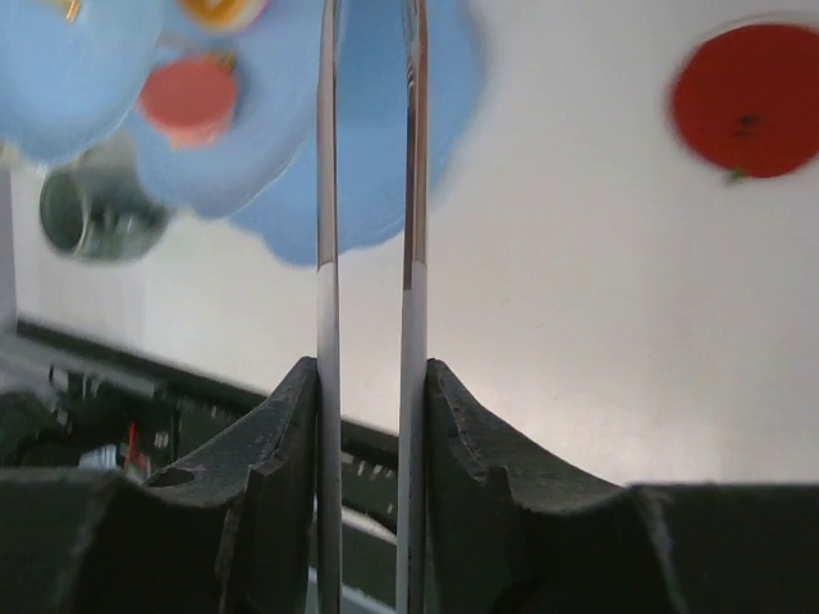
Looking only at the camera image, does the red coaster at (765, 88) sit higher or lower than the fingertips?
higher

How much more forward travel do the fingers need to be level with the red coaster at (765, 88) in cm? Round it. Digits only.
19

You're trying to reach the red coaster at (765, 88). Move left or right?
right

